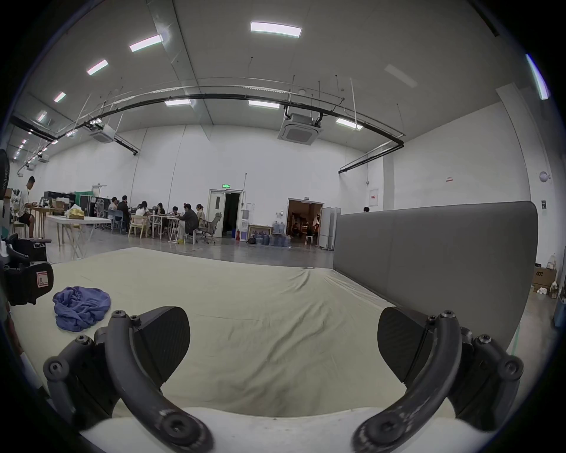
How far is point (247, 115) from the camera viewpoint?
6.001 meters

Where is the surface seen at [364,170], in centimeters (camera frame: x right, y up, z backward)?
(440.7, 300.2, -803.1)

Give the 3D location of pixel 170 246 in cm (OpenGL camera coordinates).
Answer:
(-299.5, -53.3, -380.8)

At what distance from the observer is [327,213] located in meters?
6.972

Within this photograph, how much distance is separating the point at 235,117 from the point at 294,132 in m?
4.012

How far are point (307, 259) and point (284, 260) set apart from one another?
0.747 meters

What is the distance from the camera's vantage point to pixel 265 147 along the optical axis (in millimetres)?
7128

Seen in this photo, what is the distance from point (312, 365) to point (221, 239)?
6752 mm

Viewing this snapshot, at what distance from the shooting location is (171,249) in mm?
3457

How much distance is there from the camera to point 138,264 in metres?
0.835

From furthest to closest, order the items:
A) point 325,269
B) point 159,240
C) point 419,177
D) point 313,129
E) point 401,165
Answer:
point 401,165
point 419,177
point 159,240
point 313,129
point 325,269

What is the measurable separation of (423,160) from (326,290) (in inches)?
295.96

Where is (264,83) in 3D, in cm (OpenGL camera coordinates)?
(-57.2, 453.7, -402.1)

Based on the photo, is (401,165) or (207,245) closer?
(207,245)

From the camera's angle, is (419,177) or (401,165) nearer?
(419,177)

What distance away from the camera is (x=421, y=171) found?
5120 mm

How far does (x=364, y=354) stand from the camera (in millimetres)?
366

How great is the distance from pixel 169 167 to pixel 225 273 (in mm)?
7844

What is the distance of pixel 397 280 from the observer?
2.270 ft

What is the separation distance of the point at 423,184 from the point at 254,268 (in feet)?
24.084

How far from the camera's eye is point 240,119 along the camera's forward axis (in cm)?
636.1

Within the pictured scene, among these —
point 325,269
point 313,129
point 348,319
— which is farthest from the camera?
point 313,129

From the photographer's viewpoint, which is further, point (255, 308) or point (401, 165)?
point (401, 165)
